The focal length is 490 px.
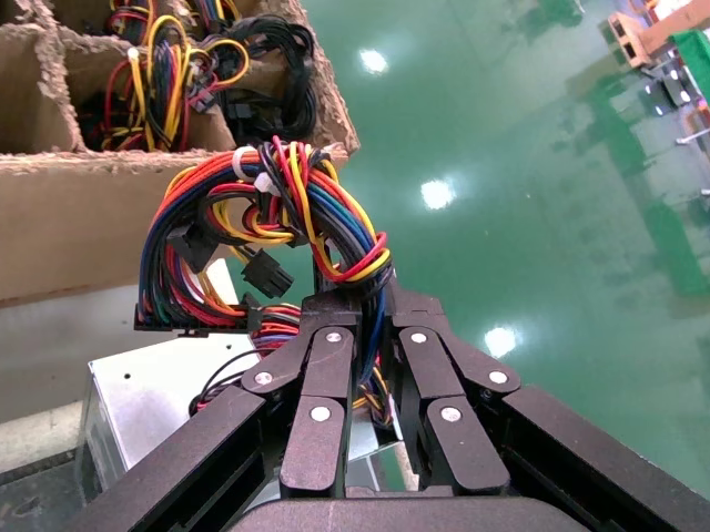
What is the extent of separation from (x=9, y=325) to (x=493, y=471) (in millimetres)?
479

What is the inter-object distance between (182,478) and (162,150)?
271 millimetres

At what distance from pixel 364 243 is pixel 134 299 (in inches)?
16.78

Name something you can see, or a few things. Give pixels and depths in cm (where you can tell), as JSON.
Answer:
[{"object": "grey box", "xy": [145, 400], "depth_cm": 23.5}, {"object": "wires", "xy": [262, 222]}]

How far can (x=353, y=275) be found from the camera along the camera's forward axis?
0.139 metres

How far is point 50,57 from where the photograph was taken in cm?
26.7

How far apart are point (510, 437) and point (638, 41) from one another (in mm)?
5356

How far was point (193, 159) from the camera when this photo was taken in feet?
0.931

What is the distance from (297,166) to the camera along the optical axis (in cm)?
13.6

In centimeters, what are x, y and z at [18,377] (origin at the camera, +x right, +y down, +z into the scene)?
(-29.9, 9.9, 41.3)

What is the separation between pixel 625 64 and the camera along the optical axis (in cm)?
453.1

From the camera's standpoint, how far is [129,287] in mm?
495

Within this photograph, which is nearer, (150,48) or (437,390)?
(437,390)

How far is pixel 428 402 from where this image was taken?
9.6cm

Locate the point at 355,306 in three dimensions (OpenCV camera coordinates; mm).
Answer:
(0, 11, 135)

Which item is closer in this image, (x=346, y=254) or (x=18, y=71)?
(x=346, y=254)

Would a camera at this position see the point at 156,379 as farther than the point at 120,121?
No

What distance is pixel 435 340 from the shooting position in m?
0.117
